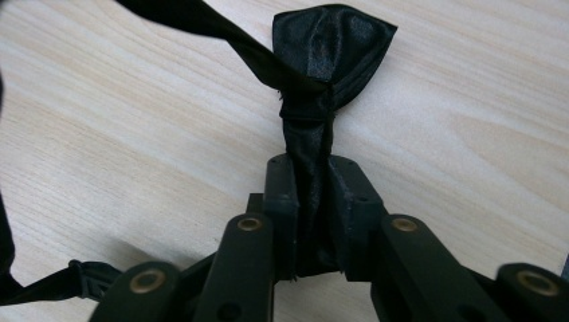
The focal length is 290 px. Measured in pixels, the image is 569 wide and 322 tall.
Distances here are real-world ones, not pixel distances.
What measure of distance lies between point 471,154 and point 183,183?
0.118m

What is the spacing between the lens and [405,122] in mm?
120

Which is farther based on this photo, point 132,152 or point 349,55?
point 132,152

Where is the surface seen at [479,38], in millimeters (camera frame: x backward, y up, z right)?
(-122, 52, 82)

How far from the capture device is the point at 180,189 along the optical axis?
12.0 cm

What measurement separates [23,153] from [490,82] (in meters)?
0.199

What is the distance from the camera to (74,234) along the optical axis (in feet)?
0.392

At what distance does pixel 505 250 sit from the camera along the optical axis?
113 mm

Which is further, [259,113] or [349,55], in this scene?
[259,113]

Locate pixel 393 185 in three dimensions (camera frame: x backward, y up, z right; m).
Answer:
(-0.117, -0.010, 0.044)

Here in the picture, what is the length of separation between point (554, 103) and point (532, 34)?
3.1cm

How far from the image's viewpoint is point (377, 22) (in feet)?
0.288

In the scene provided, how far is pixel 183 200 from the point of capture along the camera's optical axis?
0.119 metres

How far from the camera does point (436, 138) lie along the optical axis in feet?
0.388

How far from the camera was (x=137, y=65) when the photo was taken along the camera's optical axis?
0.127 metres

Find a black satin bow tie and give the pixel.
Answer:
(321, 81)

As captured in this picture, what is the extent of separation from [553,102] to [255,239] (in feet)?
0.439
